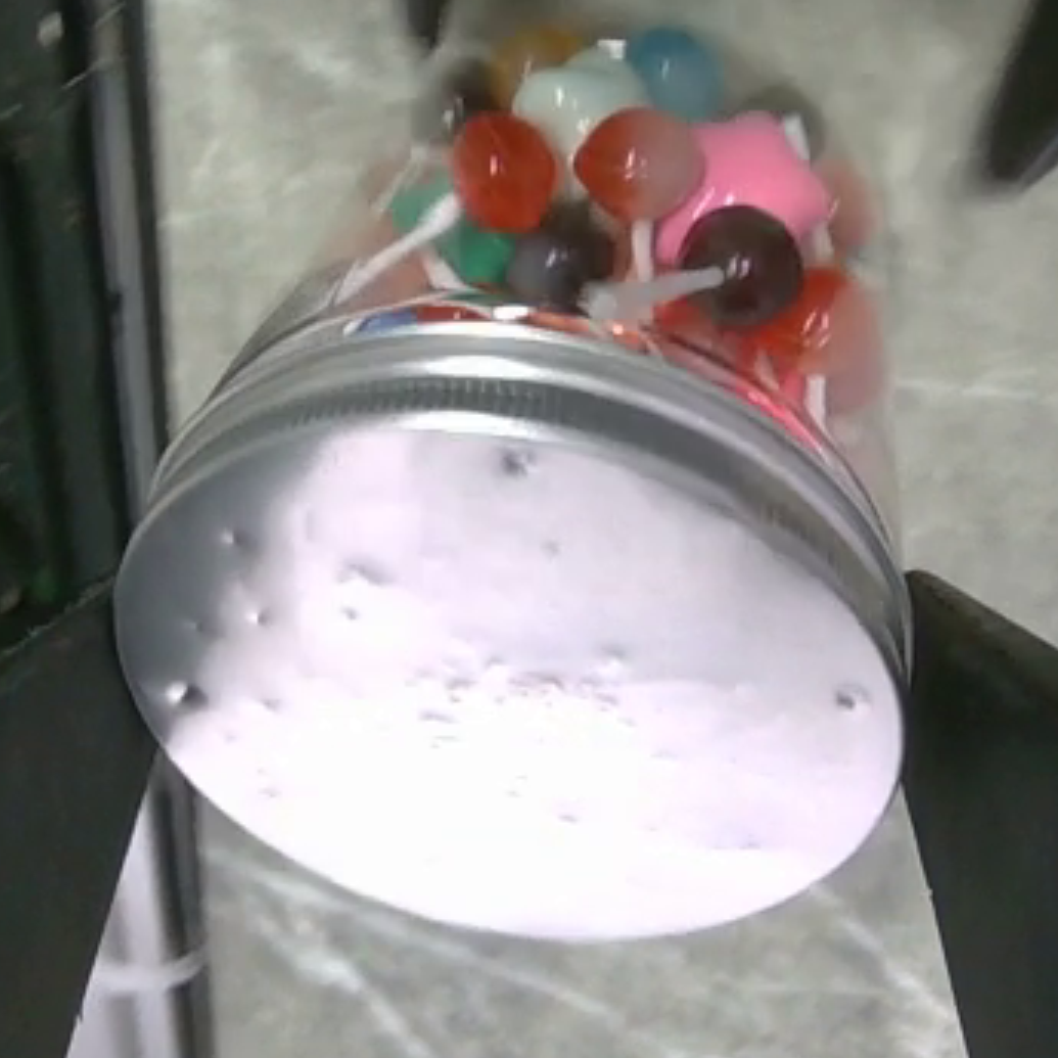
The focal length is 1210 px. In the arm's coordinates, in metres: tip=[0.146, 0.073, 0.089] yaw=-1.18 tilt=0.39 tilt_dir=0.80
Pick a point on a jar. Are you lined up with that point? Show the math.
Jar: at (516, 599)
Going straight down, the gripper lands at: (521, 596)
Gap right in the picture ≈ 0.007 m
Gap up in the picture ≈ 0.021 m
Picture right, in the arm's axes = (cos(yaw), sin(yaw)) = (cos(-1.18), sin(-1.18)) = (0.381, -0.925)
Picture up, in the arm's axes = (-sin(yaw), cos(yaw)) = (0.925, 0.381)
Move = gap right × picture right + gap up × picture up = 0.007 × (0.381, -0.925) + 0.021 × (0.925, 0.381) = (0.022, 0.002) m
Goal = tip + move = (0.146, 0.073) + (0.022, 0.002) = (0.168, 0.075) m
Distance to move = √(0.022² + 0.002²) = 0.022 m
Lined up (within 0.02 m)? 0.022 ≥ 0.02, so no
